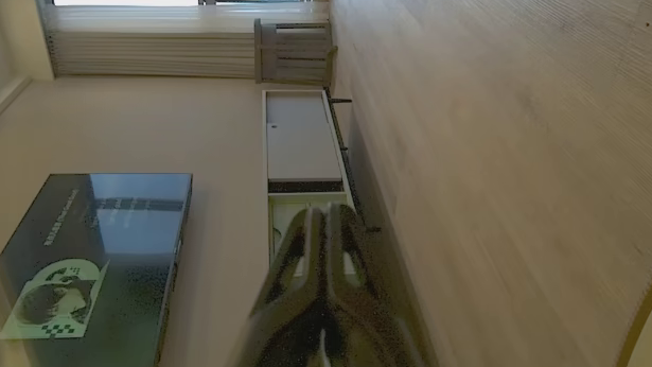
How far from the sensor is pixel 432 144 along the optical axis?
1.601 meters

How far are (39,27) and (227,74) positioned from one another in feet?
5.191

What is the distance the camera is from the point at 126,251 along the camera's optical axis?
2.284 m

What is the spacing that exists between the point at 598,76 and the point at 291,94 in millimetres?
2196

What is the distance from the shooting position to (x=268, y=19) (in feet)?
12.333

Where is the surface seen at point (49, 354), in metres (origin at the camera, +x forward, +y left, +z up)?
(1.862, 0.963, -0.596)

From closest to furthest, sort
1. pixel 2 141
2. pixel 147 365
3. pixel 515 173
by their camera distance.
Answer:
pixel 515 173 < pixel 147 365 < pixel 2 141

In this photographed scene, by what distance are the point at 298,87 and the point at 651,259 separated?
10.796 ft

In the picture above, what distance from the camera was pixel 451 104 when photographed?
4.613 ft

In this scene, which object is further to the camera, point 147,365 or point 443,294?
point 147,365

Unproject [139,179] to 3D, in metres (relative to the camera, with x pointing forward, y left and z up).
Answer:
(2.715, 0.964, 0.018)

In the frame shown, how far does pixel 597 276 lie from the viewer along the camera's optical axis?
2.684 feet

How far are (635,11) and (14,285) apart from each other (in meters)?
2.293

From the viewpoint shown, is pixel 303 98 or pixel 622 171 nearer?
pixel 622 171

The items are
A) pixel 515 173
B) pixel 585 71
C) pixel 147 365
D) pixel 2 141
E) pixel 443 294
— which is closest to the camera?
pixel 585 71

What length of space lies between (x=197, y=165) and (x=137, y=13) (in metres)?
1.923

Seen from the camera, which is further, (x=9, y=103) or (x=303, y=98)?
(x=9, y=103)

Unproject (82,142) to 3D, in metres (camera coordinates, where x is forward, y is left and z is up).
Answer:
(3.265, 1.530, 0.254)

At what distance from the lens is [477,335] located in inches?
52.31

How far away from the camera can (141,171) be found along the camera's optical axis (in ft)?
9.669

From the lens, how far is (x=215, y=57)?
3.985 metres

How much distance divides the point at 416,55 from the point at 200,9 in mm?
2894

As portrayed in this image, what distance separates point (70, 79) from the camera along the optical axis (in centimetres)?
411.8
